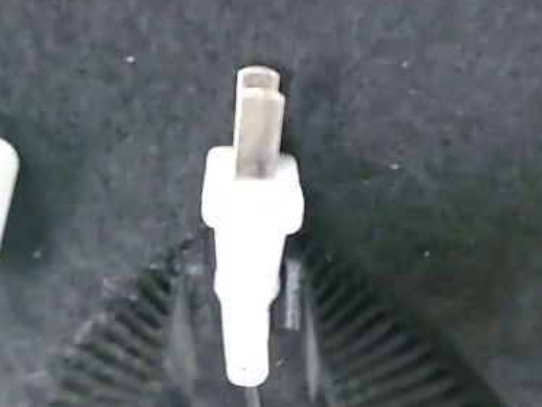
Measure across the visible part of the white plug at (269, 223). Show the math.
Actual span ≈ 1.4 cm
Endpoints: (215, 232), (302, 219)
Apparent span = sqrt((302 - 215)^2 + (232 - 219)^2) = 88 px
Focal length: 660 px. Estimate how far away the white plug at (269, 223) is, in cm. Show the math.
Depth = focal length * actual span / apparent span = 660 * 1.4 / 88 = 10.5 cm
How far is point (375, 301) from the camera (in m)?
0.107
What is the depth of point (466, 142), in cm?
11.0
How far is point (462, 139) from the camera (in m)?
0.110
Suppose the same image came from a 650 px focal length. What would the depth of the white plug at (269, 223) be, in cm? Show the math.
Depth = focal length * actual span / apparent span = 650 * 1.4 / 88 = 10.3 cm
